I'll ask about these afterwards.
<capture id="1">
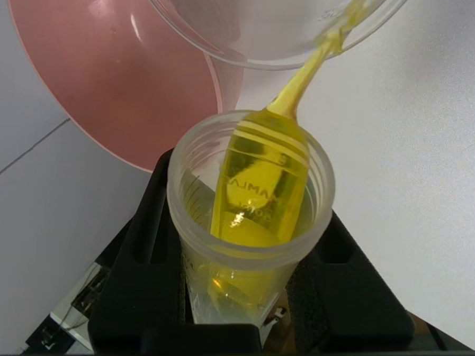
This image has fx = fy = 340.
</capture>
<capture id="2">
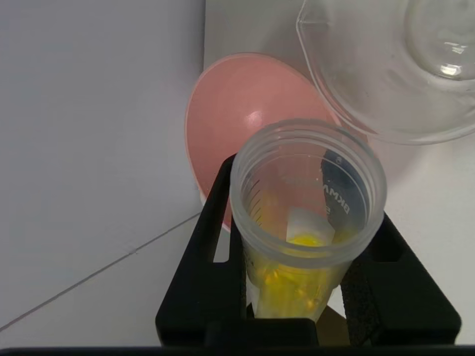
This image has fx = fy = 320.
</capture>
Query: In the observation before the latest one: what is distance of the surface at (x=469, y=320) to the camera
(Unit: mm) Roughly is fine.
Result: around 308 millimetres
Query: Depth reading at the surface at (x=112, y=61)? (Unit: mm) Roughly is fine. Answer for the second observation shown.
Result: around 258 millimetres
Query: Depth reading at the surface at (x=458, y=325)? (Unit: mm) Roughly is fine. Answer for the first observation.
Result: around 320 millimetres
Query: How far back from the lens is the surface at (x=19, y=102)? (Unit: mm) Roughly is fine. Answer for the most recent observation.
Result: around 225 millimetres
